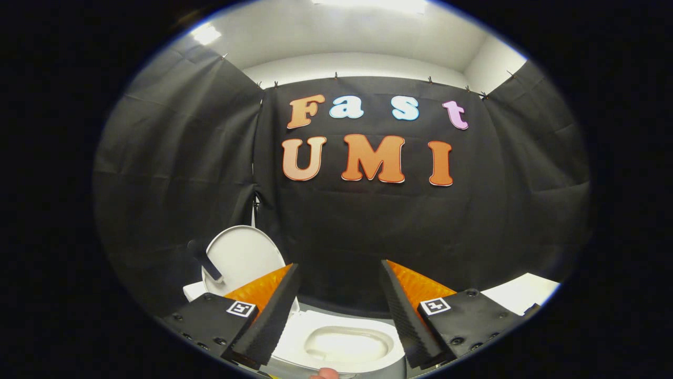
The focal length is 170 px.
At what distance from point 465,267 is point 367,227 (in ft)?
2.934

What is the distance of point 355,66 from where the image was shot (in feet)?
3.884

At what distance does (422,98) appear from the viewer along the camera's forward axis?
1005 mm

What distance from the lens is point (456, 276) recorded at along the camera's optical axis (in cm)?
91.9

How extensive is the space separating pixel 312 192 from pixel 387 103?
3.143 ft

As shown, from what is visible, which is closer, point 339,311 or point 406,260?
point 406,260

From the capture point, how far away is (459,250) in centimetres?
92.7

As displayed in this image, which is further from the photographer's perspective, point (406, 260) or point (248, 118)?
point (248, 118)

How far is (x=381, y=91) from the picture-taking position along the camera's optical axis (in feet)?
3.602

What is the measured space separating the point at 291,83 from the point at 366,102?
0.871m

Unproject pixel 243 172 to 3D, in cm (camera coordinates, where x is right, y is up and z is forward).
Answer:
(-79.0, 18.0, 119.9)

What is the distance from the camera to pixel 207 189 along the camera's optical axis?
0.853 metres

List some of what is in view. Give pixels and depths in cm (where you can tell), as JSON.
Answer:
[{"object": "small square black-and-white marker", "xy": [241, 308]}, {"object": "toilet bowl", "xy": [347, 345]}, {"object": "black cloth wall", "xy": [368, 226], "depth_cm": 110.4}]

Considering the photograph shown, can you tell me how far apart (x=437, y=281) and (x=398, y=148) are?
3.856ft

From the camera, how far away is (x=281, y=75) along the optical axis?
1.353 m

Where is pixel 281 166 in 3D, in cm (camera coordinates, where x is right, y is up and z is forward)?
(-48.0, 24.2, 128.7)

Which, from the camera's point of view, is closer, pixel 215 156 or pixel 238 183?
pixel 215 156

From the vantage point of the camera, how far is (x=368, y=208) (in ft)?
3.598
